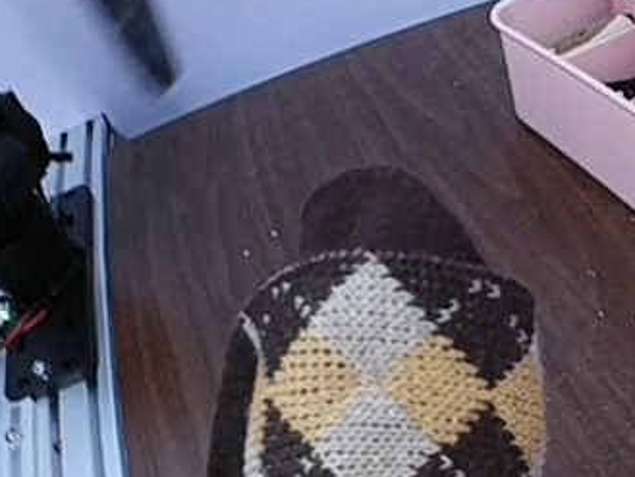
**Need depth of point <541, 76> from the camera. Round it. Spell it out.**
thirty-eight centimetres

**Tell me how far it is between point <342, 404> and point <402, 16>. Round it. Spell it out.**
sixty-three centimetres

**please estimate depth for point <82, 205>
Round it. Spell it out.**
fifty-one centimetres

**Give me the depth of point <109, 280>. Round it. Spell it out.**
forty-six centimetres

**Point <564, 159> and point <338, 333>: which one is nearer to the camera?**
point <338, 333>

**Estimate how far from the lens point <402, 16> is. Round it. Spell it out.**
sixty-six centimetres

